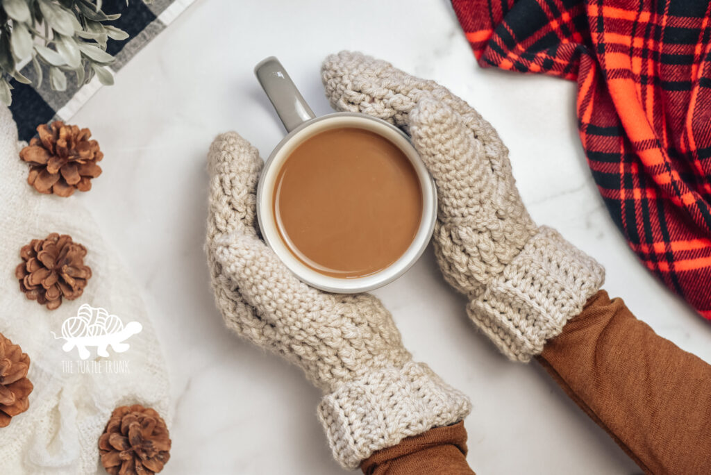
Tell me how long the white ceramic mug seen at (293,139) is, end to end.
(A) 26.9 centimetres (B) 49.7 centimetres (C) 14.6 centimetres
C
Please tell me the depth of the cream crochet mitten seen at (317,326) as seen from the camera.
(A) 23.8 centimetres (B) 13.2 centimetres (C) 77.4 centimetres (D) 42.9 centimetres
D
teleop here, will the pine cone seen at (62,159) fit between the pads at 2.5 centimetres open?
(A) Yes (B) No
B
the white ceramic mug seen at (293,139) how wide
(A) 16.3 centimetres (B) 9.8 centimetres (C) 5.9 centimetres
B
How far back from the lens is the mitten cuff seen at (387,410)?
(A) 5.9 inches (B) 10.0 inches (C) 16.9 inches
C
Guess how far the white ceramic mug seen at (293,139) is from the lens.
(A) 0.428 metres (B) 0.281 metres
A
